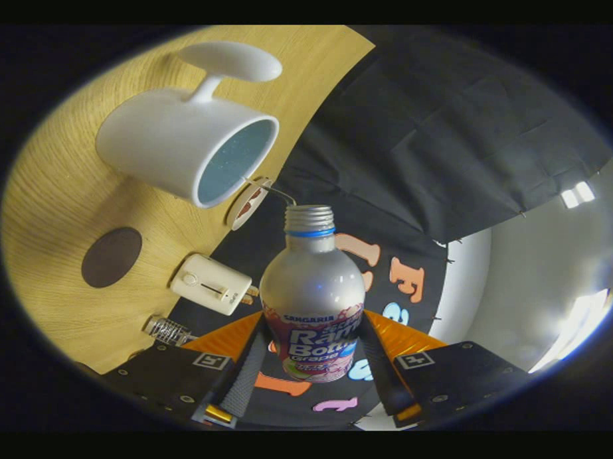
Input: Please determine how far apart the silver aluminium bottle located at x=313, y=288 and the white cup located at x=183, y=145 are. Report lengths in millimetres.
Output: approx. 89mm
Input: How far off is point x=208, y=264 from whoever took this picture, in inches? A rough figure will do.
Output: approx. 18in
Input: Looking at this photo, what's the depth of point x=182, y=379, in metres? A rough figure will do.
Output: approx. 0.05m
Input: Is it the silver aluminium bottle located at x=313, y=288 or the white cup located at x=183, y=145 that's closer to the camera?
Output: the white cup
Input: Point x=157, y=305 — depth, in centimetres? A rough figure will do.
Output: approx. 41cm
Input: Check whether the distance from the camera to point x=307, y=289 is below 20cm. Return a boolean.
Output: true
